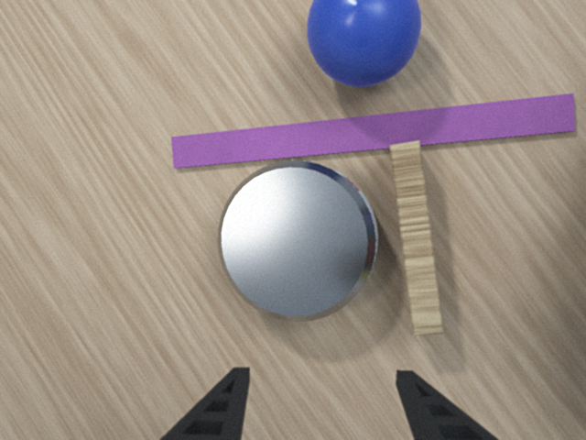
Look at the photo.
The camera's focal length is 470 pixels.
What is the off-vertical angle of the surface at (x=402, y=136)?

90 degrees

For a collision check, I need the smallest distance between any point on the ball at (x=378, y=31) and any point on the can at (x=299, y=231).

4.2 centimeters

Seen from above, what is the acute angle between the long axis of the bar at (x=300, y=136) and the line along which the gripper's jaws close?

5 degrees

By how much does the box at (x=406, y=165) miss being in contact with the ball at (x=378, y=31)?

3.2 centimeters

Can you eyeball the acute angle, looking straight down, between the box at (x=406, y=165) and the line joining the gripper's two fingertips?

81 degrees

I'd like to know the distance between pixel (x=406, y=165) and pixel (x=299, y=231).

6.3 centimeters

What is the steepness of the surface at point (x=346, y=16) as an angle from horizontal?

12 degrees

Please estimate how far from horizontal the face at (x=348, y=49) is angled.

37 degrees

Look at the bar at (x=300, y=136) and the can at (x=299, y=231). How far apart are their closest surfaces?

0.4 centimeters

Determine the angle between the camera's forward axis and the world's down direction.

13 degrees

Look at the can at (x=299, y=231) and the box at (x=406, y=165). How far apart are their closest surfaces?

1.2 centimeters

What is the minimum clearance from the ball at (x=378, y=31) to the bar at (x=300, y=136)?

1.8 centimeters

